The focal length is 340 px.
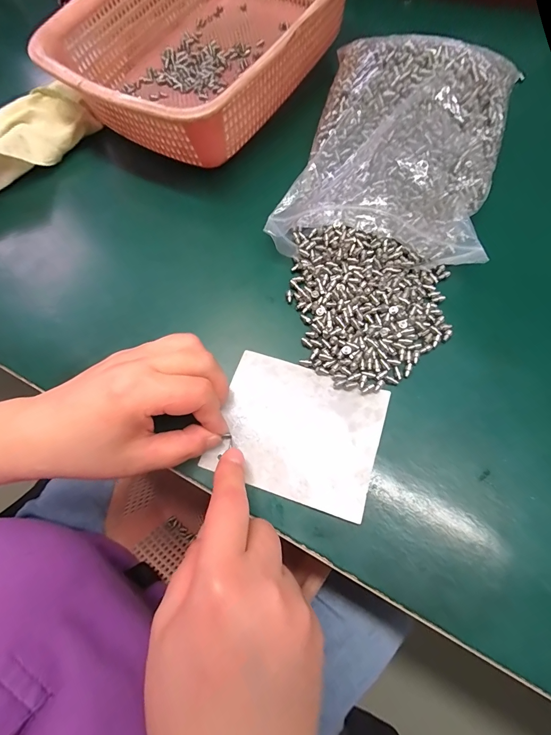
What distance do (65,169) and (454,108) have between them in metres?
0.371

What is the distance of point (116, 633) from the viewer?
195 millimetres

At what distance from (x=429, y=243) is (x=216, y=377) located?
202 millimetres

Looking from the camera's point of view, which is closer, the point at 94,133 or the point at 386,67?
the point at 386,67

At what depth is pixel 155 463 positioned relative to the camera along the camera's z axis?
203 millimetres

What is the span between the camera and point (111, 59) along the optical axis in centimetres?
36.5

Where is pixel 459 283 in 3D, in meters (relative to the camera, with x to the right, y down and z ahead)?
(0.380, -0.173, 0.709)

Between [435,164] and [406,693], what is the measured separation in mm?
1440

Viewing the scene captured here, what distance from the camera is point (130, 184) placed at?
33.9 cm

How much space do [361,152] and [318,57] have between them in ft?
0.507

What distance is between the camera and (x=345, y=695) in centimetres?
31.5

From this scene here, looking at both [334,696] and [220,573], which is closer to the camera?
[220,573]

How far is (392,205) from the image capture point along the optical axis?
0.286 meters

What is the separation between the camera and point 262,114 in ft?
1.065

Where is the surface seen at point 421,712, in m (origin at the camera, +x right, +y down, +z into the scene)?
(0.430, 1.016, 1.010)

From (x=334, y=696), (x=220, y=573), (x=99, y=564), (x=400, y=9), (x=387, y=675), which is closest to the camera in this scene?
(x=220, y=573)

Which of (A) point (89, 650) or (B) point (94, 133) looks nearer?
(A) point (89, 650)

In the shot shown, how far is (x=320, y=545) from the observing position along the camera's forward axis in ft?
0.686

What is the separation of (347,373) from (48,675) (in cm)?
22.9

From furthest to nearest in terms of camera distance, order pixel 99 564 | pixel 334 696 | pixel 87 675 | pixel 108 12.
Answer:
pixel 108 12, pixel 334 696, pixel 99 564, pixel 87 675

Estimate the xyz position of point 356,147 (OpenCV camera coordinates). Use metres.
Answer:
(0.070, -0.190, 0.297)

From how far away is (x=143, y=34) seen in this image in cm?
37.9

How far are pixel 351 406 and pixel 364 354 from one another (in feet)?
0.129
